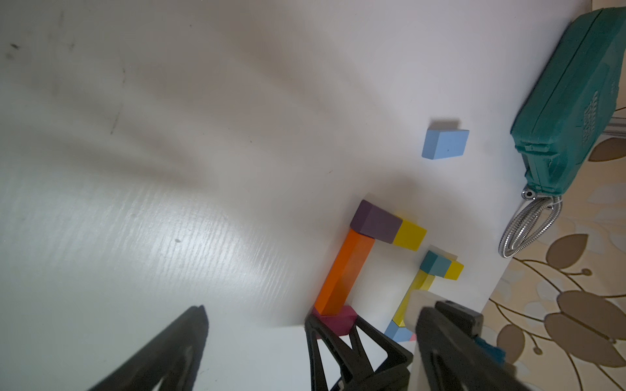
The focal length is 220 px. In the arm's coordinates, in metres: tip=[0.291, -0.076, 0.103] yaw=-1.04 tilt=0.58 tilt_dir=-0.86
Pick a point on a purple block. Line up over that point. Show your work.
Purple block: pixel (375, 223)
Going straight down, the gripper lands at: (248, 228)
Gap right in the image ~ 0.120 m
Gap up in the image ~ -0.022 m, ignoring height (the point only appears above the landing spot because of the viewpoint)
Image right, in the arm's axes = (cos(yaw), sin(yaw)) = (cos(-1.04), sin(-1.04)) = (0.506, -0.862)
Image up, in the arm's axes = (-sin(yaw), cos(yaw)) = (0.862, 0.506)
Move = gap right * image right + gap up * image up = 0.120 * (0.506, -0.862) + (-0.022) * (0.862, 0.506) = (0.042, -0.115) m
Goal = tip + move = (0.291, -0.076) + (0.042, -0.115) = (0.333, -0.191) m
Length of the move = sqrt(0.042**2 + (-0.115)**2) = 0.122 m
Already lined up (within 0.02 m)? 0.122 >= 0.02, so no
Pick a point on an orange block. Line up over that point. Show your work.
Orange block: pixel (353, 254)
Going straight down, the gripper lands at: (248, 228)
Gap right in the image ~ 0.096 m
Gap up in the image ~ -0.049 m
Image right, in the arm's axes = (cos(yaw), sin(yaw)) = (cos(-1.04), sin(-1.04)) = (0.506, -0.862)
Image up, in the arm's axes = (-sin(yaw), cos(yaw)) = (0.862, 0.506)
Move = gap right * image right + gap up * image up = 0.096 * (0.506, -0.862) + (-0.049) * (0.862, 0.506) = (0.006, -0.108) m
Goal = tip + move = (0.291, -0.076) + (0.006, -0.108) = (0.297, -0.184) m
Length of the move = sqrt(0.006**2 + (-0.108)**2) = 0.108 m
Already lined up (within 0.02 m)? 0.108 >= 0.02, so no
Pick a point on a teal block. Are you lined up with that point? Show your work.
Teal block: pixel (435, 264)
Going straight down, the gripper lands at: (248, 228)
Gap right in the image ~ 0.261 m
Gap up in the image ~ -0.126 m
Image right, in the arm's axes = (cos(yaw), sin(yaw)) = (cos(-1.04), sin(-1.04)) = (0.506, -0.862)
Image up, in the arm's axes = (-sin(yaw), cos(yaw)) = (0.862, 0.506)
Move = gap right * image right + gap up * image up = 0.261 * (0.506, -0.862) + (-0.126) * (0.862, 0.506) = (0.023, -0.289) m
Goal = tip + move = (0.291, -0.076) + (0.023, -0.289) = (0.314, -0.365) m
Length of the move = sqrt(0.023**2 + (-0.289)**2) = 0.290 m
Lined up (within 0.02 m)? 0.290 >= 0.02, so no
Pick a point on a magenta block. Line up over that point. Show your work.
Magenta block: pixel (340, 322)
Going straight down, the gripper lands at: (248, 228)
Gap right in the image ~ 0.084 m
Gap up in the image ~ -0.128 m
Image right, in the arm's axes = (cos(yaw), sin(yaw)) = (cos(-1.04), sin(-1.04)) = (0.506, -0.862)
Image up, in the arm's axes = (-sin(yaw), cos(yaw)) = (0.862, 0.506)
Move = gap right * image right + gap up * image up = 0.084 * (0.506, -0.862) + (-0.128) * (0.862, 0.506) = (-0.068, -0.137) m
Goal = tip + move = (0.291, -0.076) + (-0.068, -0.137) = (0.223, -0.213) m
Length of the move = sqrt((-0.068)**2 + (-0.137)**2) = 0.153 m
Already lined up (within 0.02 m)? 0.153 >= 0.02, so no
